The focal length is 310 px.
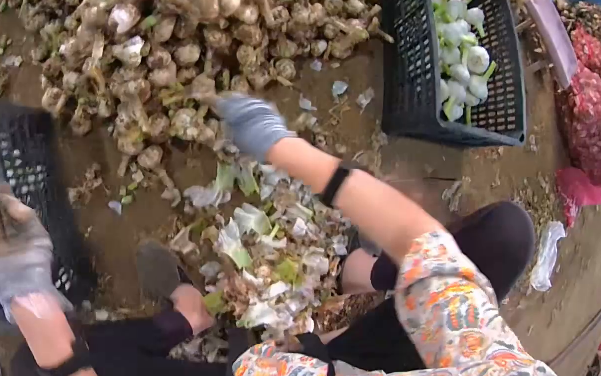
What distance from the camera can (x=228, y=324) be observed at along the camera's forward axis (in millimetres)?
642

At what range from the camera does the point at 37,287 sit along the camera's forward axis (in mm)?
193

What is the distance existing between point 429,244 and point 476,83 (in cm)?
56.6

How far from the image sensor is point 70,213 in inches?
21.47

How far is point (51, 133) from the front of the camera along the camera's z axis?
0.50 metres

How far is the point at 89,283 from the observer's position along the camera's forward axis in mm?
572

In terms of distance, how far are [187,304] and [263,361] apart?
28.5 centimetres

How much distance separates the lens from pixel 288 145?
0.39m

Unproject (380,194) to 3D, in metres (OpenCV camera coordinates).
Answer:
(0.091, 0.008, 0.338)

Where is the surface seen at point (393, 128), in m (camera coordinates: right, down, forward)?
(0.224, -0.133, 0.686)

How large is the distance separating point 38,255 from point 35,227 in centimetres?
4.4

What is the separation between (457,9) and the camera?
623 millimetres

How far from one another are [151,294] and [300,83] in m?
0.59

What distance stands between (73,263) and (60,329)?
47.1 cm

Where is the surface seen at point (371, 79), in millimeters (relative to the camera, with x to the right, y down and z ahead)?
(185, -259, 703)

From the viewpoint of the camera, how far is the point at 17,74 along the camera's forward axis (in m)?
0.47

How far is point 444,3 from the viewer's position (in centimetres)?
63.4
